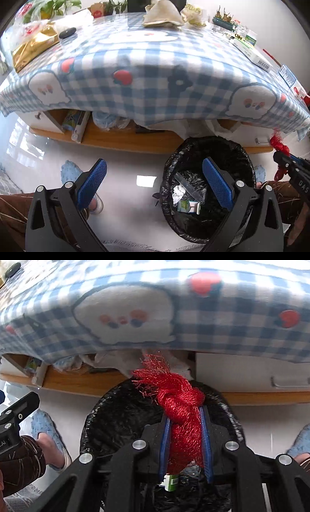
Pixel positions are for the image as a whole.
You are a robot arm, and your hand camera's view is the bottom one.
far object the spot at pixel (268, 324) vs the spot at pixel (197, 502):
The spot at pixel (197, 502)
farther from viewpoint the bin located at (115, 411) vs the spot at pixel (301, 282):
The bin located at (115, 411)
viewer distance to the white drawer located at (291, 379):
26.9 centimetres
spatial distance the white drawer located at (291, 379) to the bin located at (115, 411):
35.2 centimetres
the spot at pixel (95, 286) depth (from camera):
12.7 centimetres
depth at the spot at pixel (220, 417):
27.3 centimetres
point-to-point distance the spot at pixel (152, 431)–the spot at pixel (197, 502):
27.4 centimetres
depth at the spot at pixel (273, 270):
10.1 centimetres
